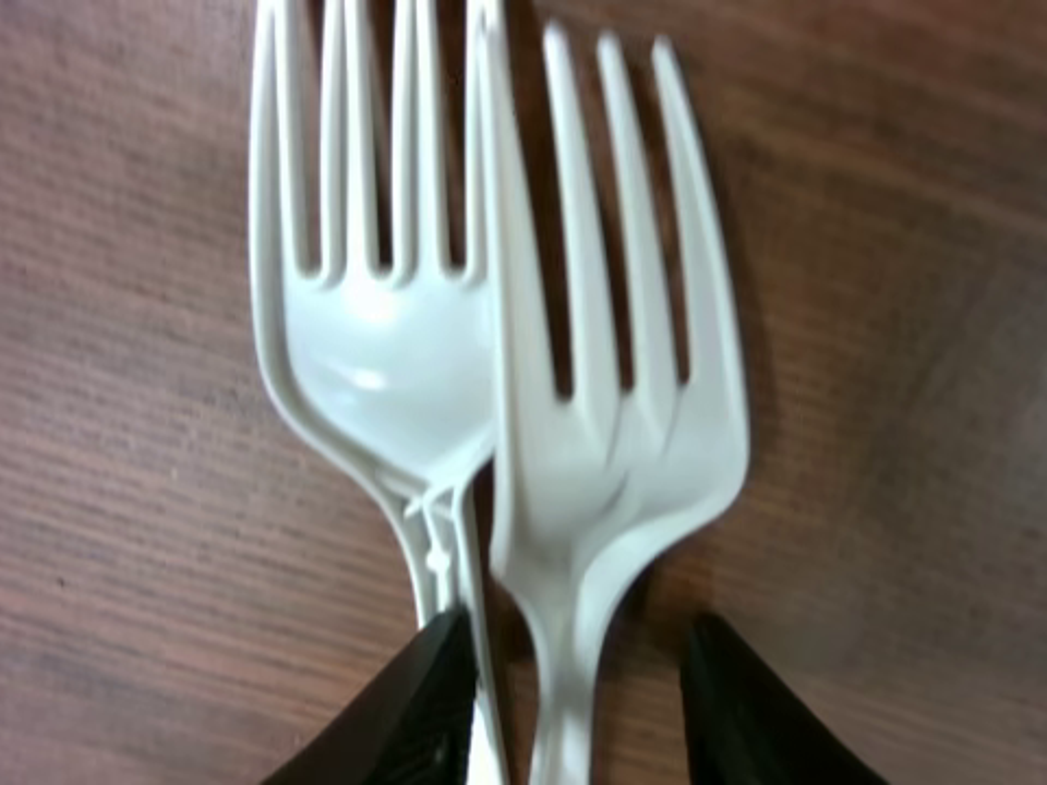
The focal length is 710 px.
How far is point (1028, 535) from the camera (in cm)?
9.0
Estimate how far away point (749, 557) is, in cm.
9.3
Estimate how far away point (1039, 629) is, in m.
0.096
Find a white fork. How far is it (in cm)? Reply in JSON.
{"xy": [620, 461], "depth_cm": 8.4}
